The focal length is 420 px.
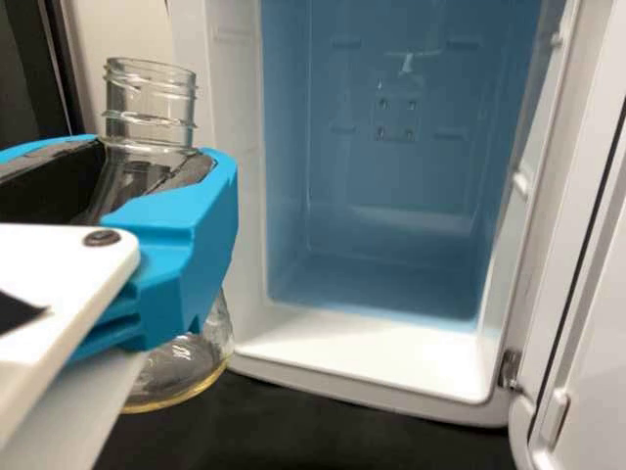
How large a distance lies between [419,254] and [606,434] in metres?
0.284

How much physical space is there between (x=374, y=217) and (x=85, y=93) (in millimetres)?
912

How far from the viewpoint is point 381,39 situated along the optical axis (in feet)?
1.372

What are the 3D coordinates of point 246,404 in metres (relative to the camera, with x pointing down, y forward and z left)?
(0.134, 0.338, 0.049)

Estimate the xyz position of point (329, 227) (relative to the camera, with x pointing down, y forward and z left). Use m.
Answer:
(-0.009, 0.505, -0.024)

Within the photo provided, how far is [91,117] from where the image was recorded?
1.085 meters

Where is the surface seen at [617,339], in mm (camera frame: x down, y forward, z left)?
(49, 203, -145)

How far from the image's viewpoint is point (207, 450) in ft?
0.990

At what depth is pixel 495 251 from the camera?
330 mm

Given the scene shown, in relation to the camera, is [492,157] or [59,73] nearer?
[492,157]

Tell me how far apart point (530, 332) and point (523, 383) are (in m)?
0.034

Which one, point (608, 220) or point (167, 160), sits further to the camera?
point (608, 220)

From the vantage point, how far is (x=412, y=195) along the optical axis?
18.19 inches

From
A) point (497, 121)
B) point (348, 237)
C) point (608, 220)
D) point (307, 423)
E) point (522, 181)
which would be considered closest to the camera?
point (608, 220)

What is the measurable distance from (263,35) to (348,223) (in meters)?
0.228

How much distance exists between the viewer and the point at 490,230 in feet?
1.187

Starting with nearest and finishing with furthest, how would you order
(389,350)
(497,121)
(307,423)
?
(307,423) → (389,350) → (497,121)

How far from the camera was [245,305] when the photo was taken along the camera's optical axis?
0.378 metres

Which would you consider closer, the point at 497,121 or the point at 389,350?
the point at 389,350

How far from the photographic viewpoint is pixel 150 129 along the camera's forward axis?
0.123 m

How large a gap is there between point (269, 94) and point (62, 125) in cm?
89.9

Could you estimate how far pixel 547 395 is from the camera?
0.247 m

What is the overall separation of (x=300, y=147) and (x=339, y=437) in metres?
0.288
